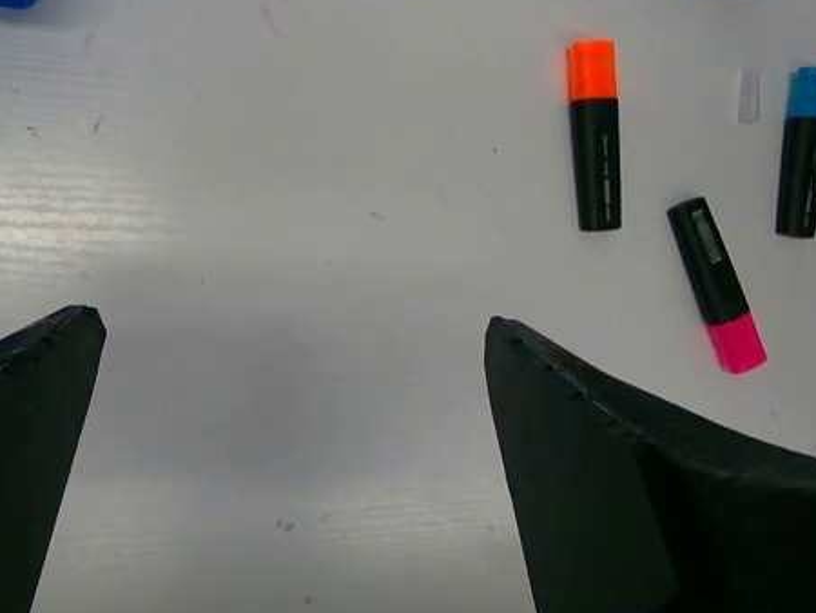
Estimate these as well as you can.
to reach the pink-capped marker at <717, 287> do the jaws go right?

yes

to reach the small white cap at <749, 97> do the jaws go right?

yes

to reach the orange-capped marker at <593, 133> do the jaws go right?

yes

Find the distance between the pink-capped marker at <717, 287> and the camera. (in inches)

about 16.1 inches

In the approach direction, what's the distance between the fingertips and the small white cap at <749, 97>? (in inches)

about 10.6 inches

fingertips to the orange-capped marker at <593, 133>, forward component along the approach axis only? (in inches)

about 8.4 inches

